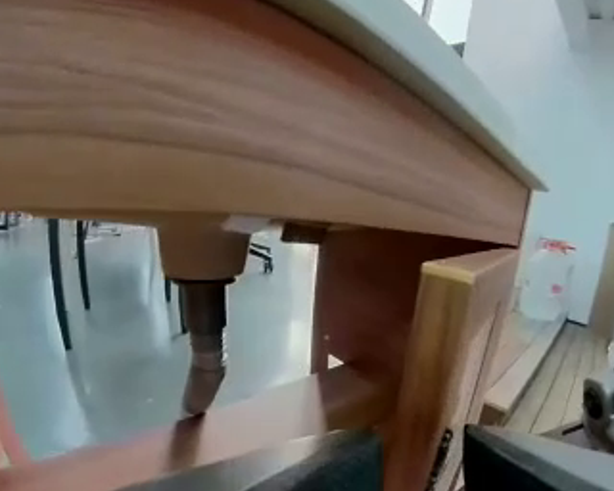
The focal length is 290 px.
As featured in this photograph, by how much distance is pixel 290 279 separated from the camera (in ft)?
5.263

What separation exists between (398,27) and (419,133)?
0.057m

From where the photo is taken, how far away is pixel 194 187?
3.57 inches

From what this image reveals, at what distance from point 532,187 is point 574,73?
2895mm

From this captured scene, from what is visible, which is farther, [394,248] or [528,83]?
[528,83]

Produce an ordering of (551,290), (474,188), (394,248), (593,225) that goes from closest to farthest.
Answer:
(474,188)
(394,248)
(551,290)
(593,225)

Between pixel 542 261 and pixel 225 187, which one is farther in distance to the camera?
pixel 542 261

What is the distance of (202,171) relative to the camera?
91 millimetres

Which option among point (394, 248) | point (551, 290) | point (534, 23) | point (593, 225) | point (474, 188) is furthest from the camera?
point (534, 23)

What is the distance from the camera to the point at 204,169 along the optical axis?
3.60 inches

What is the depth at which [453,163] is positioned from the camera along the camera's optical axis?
166 mm

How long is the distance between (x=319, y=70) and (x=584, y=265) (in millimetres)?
2685

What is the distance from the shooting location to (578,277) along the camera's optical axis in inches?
65.28

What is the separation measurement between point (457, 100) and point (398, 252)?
327 mm

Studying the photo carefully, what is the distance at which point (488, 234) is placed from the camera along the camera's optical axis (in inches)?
8.58

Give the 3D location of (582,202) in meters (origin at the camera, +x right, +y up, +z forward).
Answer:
(2.196, 0.449, 1.668)

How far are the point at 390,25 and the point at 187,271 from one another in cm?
21.5

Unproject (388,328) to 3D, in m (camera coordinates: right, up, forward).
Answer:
(0.129, -0.138, 0.452)

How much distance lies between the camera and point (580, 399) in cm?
69.0

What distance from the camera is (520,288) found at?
157.5 cm

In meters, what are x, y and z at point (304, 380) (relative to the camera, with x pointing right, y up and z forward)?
(-0.014, -0.212, 0.443)

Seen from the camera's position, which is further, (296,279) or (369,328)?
(296,279)

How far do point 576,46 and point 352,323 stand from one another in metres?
3.216
